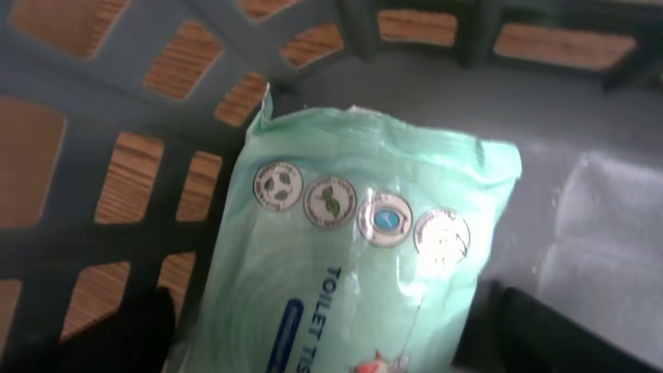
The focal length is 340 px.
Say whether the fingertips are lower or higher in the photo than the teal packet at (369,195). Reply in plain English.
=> The fingertips are lower in the photo.
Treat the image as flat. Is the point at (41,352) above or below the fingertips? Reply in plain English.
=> The point at (41,352) appears below the fingertips in the image.
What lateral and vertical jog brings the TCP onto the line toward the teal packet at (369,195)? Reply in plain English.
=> The alignment correction needed for the teal packet at (369,195) in the gripper frame is 1.1 cm to the right and 2.9 cm up.
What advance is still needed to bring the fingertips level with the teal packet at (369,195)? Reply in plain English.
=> Along the tool axis, the teal packet at (369,195) sits beyond the tool tip by 1.2 cm.
